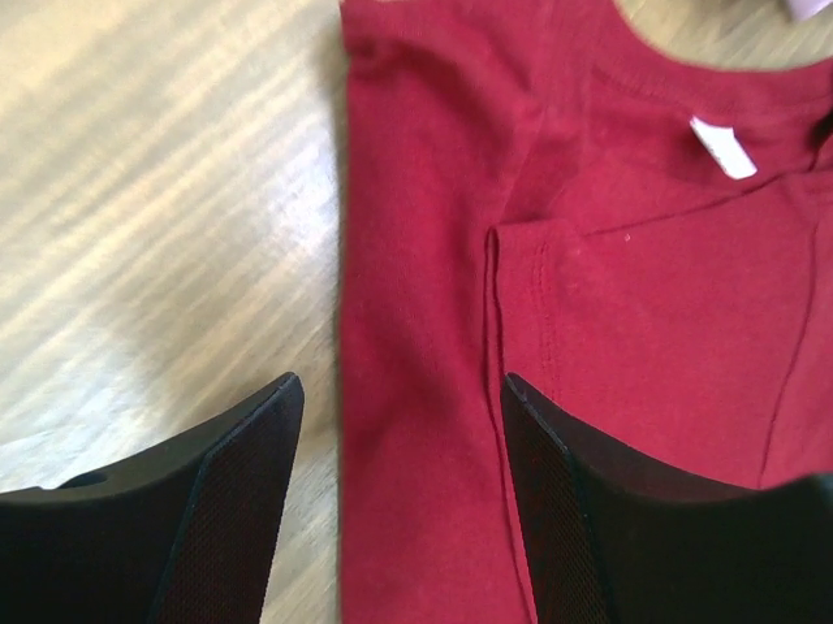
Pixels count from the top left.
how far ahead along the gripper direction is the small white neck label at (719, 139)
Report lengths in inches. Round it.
Around 4 in to go.

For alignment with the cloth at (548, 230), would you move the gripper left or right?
Easy: right.

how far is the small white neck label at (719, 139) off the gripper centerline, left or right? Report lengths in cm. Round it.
From here, 13 cm right.

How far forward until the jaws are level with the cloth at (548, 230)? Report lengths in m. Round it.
Roughly 0.06 m.

